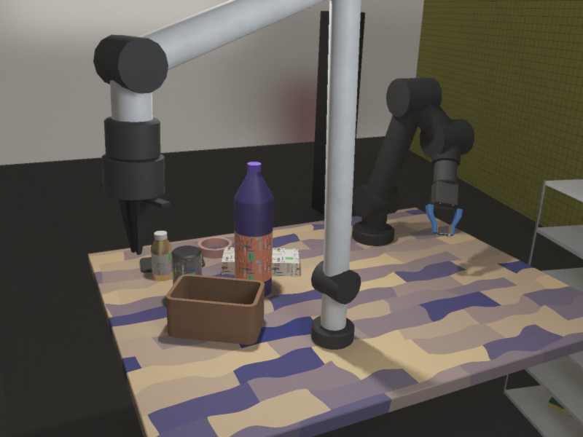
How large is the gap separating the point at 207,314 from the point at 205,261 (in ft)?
1.272

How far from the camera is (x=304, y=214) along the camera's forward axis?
4170mm

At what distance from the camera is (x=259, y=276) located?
1286 millimetres

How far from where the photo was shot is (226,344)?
1.122 m

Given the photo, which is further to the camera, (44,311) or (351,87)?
(44,311)

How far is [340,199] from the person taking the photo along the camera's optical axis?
1018 millimetres

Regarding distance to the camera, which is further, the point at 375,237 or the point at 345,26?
the point at 375,237

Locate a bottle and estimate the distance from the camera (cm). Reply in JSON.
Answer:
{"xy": [161, 257], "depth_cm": 134.8}

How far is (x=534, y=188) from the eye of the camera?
4.169m

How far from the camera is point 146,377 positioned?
1.015 meters

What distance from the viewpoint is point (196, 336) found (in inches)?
44.61

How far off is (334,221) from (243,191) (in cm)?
27.7

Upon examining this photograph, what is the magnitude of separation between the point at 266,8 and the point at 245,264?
63.1cm

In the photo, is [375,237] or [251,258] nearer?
[251,258]

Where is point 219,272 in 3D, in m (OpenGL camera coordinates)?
(-0.182, -0.138, -1.424)

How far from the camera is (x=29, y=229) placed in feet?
12.221

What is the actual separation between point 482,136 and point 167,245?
13.248ft

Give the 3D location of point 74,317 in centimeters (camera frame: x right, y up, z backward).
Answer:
(-104.3, -47.9, -270.5)
